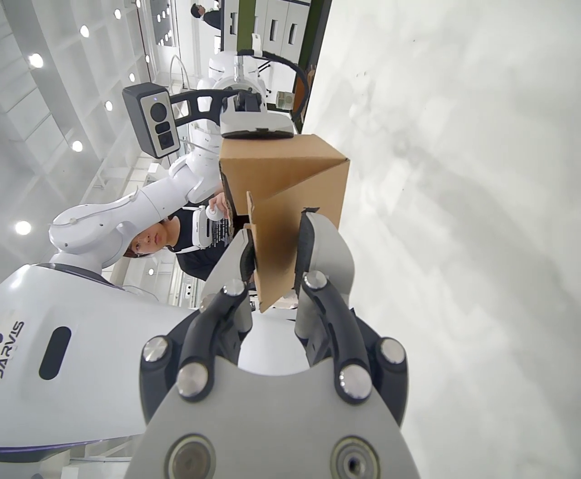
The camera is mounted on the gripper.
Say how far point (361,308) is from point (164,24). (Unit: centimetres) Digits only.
717.5
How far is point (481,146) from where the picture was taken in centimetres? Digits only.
15.1
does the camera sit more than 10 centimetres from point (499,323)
Yes
